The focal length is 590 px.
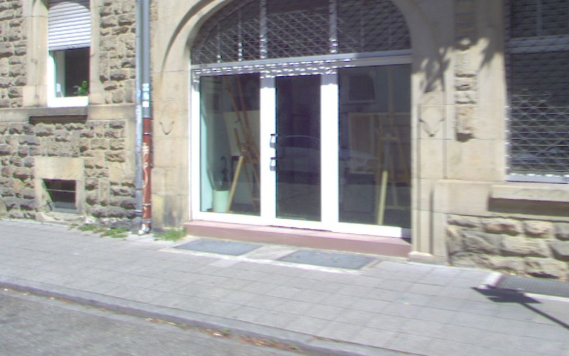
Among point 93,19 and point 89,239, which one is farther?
point 93,19

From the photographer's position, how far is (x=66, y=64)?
1050cm

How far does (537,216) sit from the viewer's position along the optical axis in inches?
230

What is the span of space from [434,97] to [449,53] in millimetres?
481

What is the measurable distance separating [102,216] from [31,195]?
1.61 meters

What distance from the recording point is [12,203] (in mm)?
10306

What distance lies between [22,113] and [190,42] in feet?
11.9

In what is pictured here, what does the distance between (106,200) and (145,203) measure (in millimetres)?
861

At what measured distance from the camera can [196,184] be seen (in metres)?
8.77

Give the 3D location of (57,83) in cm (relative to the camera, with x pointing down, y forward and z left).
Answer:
(-156, 1024, 384)

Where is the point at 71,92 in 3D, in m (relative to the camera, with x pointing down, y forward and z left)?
(-1.58, 11.56, 4.06)

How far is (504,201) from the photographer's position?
5980 mm

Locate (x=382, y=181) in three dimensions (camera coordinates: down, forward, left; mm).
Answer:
(39, 7765, -1290)

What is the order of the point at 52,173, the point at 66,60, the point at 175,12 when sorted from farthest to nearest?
the point at 66,60, the point at 52,173, the point at 175,12

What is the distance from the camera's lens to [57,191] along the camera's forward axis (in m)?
9.98

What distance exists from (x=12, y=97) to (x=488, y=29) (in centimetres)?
802

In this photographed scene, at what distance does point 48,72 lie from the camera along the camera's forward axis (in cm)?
1006

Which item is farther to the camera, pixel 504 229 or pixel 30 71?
pixel 30 71

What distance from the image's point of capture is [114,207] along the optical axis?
358 inches

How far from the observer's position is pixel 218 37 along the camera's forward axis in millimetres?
9392

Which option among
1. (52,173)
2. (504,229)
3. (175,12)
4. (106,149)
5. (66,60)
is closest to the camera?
(504,229)

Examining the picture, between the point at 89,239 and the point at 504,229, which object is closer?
the point at 504,229

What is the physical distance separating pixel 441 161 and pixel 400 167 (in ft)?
4.17
